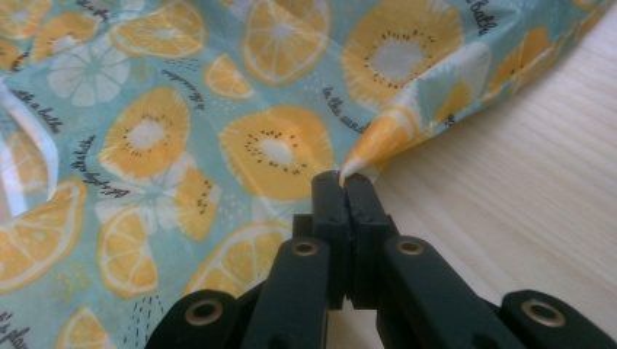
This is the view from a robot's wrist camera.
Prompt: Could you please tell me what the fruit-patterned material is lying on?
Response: The fruit-patterned material is lying on a pale surface with a wood-like grain.

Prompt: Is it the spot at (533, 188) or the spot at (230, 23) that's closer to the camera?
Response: The spot at (533, 188) is closest.

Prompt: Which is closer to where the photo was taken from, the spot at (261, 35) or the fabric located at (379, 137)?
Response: The fabric located at (379, 137) is nearer.

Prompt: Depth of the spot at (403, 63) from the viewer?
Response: Approximately 0.161 meters.

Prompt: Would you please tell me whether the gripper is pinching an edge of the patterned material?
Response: Yes, it is.

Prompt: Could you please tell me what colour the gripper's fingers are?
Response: Black

